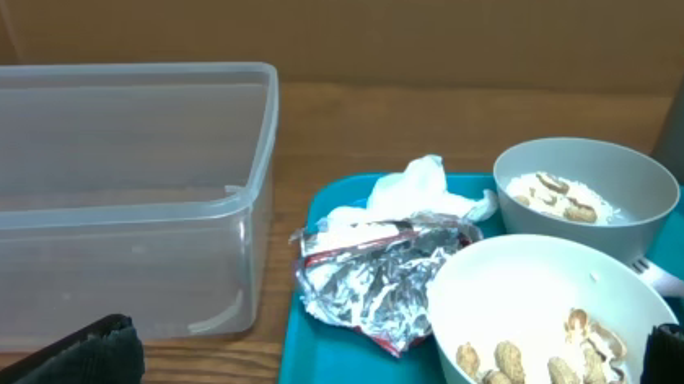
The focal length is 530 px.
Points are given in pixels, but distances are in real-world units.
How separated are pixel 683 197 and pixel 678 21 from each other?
0.265 meters

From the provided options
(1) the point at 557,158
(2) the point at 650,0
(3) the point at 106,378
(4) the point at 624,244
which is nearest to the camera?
(3) the point at 106,378

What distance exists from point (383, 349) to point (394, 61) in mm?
386

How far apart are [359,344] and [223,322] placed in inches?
2.97

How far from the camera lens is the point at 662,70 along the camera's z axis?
22.35 inches

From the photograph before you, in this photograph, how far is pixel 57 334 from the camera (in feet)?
0.984

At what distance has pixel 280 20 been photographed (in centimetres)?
58.7

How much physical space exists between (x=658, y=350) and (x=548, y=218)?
0.229m

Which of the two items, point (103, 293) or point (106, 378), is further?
point (103, 293)

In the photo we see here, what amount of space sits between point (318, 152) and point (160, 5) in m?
0.273

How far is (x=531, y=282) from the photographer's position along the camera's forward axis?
11.68 inches

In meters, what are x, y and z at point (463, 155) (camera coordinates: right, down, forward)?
(0.111, -0.033, 0.473)

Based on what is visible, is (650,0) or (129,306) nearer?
(129,306)

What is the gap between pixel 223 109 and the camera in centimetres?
39.8

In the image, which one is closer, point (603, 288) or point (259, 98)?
point (603, 288)

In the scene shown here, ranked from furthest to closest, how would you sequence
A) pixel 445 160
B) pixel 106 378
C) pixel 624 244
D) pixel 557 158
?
pixel 445 160 → pixel 557 158 → pixel 624 244 → pixel 106 378

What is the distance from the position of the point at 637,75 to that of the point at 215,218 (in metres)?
0.536

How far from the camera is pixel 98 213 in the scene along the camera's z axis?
0.249 meters

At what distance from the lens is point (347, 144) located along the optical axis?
0.494m

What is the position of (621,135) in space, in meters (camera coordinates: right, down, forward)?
(0.276, -0.055, 0.496)

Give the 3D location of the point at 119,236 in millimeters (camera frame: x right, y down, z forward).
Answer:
(-101, 20, 254)

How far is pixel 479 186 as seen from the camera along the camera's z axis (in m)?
0.402

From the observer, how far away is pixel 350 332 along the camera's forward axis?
0.306 m
